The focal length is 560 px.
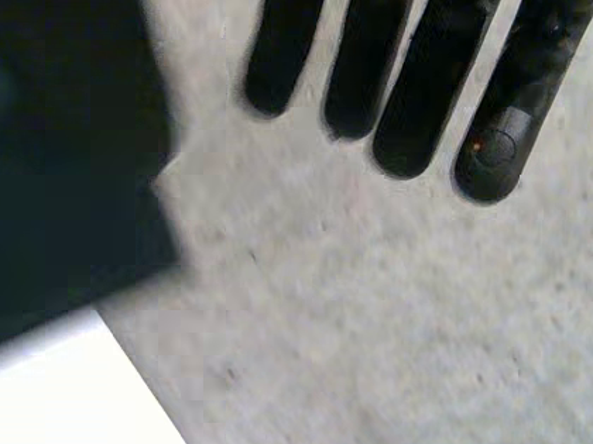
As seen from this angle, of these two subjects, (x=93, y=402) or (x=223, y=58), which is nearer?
(x=93, y=402)

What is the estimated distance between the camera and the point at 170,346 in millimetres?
575

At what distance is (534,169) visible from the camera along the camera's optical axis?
50.1cm

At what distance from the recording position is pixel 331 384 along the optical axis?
1.747 feet

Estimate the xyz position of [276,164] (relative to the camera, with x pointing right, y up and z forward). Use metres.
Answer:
(-0.020, 0.059, 0.562)

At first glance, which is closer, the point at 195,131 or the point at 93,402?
the point at 93,402

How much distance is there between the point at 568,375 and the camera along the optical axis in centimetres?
48.2

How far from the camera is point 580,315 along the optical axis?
0.48 metres

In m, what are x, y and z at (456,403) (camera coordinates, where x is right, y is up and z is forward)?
(0.144, -0.163, 0.504)

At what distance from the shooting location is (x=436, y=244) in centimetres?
51.7

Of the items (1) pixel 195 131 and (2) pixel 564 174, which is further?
(1) pixel 195 131

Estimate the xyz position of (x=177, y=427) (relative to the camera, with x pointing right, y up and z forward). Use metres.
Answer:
(-0.118, -0.204, 0.566)

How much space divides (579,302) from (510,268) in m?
0.06

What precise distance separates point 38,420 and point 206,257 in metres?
0.21

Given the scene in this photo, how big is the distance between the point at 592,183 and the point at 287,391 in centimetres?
34.1

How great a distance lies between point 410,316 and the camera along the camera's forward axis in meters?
0.52

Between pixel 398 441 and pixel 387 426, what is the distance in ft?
0.05

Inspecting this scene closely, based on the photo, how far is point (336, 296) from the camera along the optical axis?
0.54 m

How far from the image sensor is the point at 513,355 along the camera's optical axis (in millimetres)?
494

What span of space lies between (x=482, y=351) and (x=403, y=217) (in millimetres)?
140

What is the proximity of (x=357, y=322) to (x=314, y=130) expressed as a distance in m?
0.19
